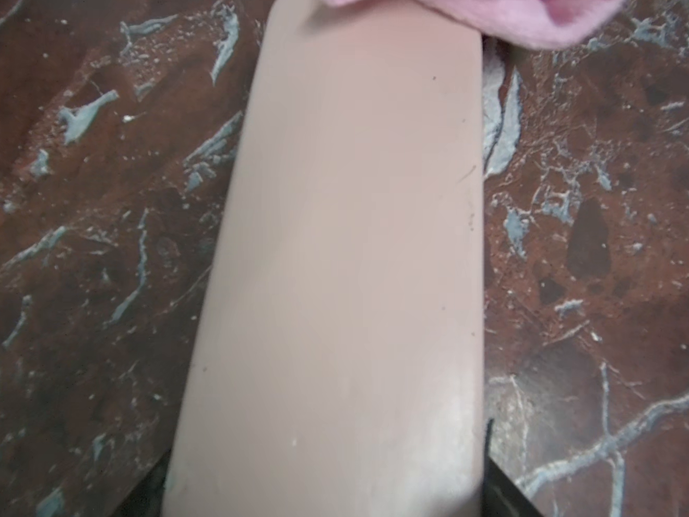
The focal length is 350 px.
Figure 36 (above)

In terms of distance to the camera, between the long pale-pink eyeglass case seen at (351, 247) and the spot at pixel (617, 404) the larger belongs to the spot at pixel (617, 404).
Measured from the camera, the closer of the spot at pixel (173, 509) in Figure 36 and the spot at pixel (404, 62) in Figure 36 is the spot at pixel (173, 509) in Figure 36.
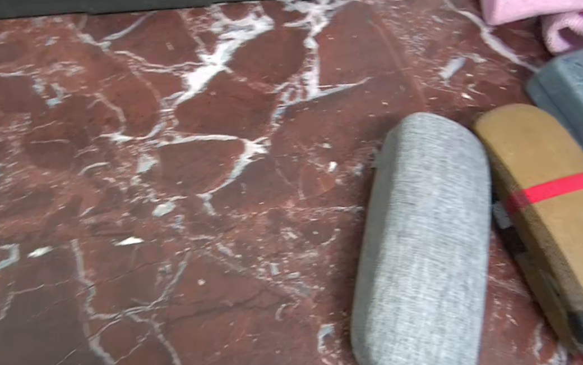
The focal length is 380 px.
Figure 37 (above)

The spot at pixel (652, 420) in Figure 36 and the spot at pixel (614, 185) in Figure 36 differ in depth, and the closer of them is the spot at pixel (652, 420) in Figure 36.
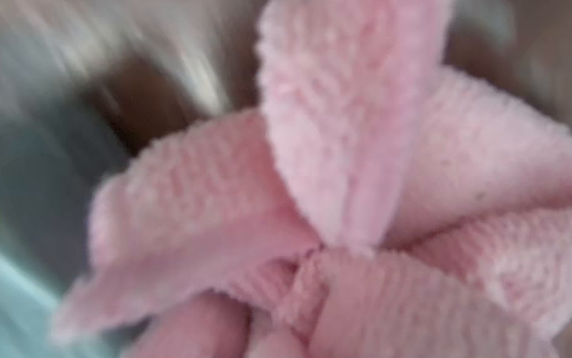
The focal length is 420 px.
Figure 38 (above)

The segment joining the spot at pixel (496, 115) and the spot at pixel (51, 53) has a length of 8.3 cm.
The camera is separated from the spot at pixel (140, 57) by 8.0 cm.
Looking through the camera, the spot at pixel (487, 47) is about 6.9 cm away.
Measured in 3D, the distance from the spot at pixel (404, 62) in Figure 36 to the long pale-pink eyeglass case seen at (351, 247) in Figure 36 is 5.5 cm.
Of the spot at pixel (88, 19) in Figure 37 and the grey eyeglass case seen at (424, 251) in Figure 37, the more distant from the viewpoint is the spot at pixel (88, 19) in Figure 37.
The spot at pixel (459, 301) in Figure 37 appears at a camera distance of 21.3 cm.
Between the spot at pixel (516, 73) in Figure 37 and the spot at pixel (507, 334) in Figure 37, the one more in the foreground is the spot at pixel (507, 334) in Figure 37.
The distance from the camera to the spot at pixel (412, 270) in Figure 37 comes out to 21.2 cm.
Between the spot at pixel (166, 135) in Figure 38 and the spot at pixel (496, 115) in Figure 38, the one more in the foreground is the spot at pixel (496, 115) in Figure 38.
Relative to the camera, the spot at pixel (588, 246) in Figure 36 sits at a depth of 12.9 cm.
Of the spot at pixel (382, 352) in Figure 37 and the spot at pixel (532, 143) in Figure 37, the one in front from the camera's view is the spot at pixel (382, 352) in Figure 37.
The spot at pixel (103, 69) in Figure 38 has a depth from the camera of 8.3 cm.
